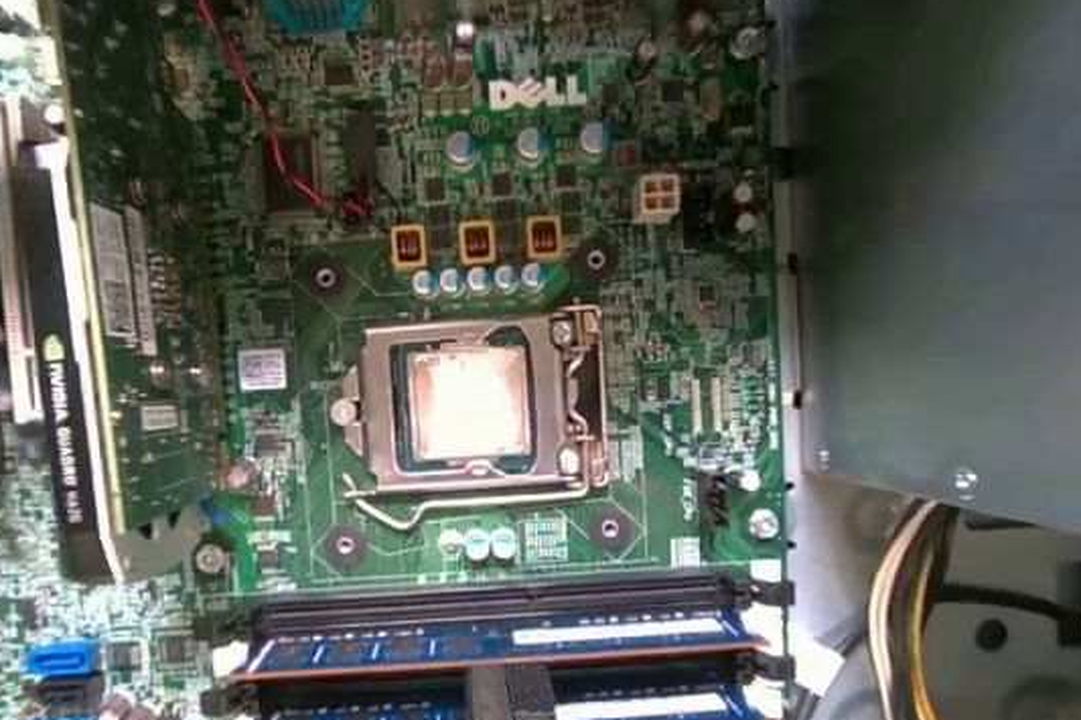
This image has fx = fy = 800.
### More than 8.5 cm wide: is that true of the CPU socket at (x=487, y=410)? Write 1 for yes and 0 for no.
0

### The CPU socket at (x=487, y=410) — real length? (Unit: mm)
73 mm.

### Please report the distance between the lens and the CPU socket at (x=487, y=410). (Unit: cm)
22.1 cm.

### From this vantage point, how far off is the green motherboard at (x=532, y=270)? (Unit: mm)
216 mm.

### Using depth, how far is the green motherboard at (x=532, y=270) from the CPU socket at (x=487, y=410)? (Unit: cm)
4.0 cm.

